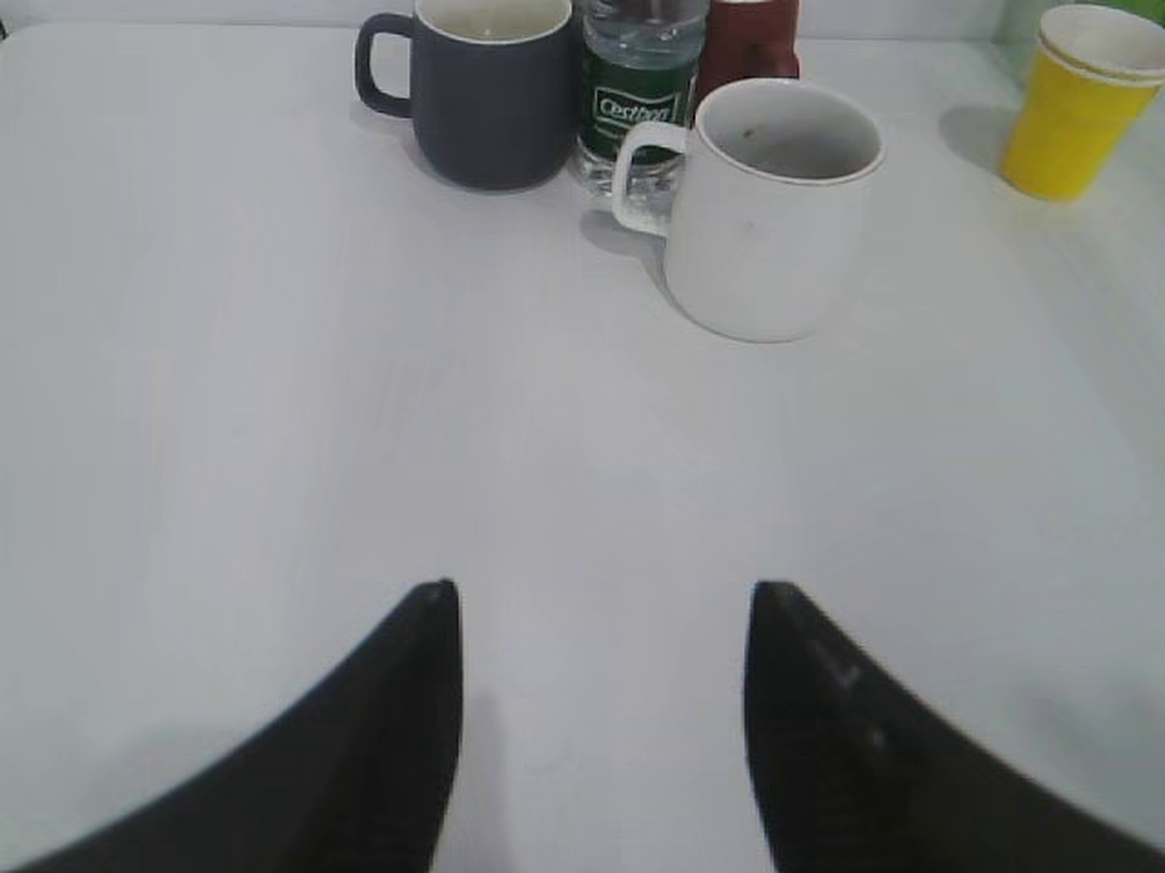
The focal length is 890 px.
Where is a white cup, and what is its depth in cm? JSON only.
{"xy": [761, 228], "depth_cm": 37.1}
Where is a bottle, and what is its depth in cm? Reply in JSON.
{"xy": [641, 53], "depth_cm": 42.2}
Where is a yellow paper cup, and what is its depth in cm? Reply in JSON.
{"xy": [1098, 73], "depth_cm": 44.3}
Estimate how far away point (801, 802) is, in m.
0.094
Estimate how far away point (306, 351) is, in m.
0.395
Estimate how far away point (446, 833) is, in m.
0.267
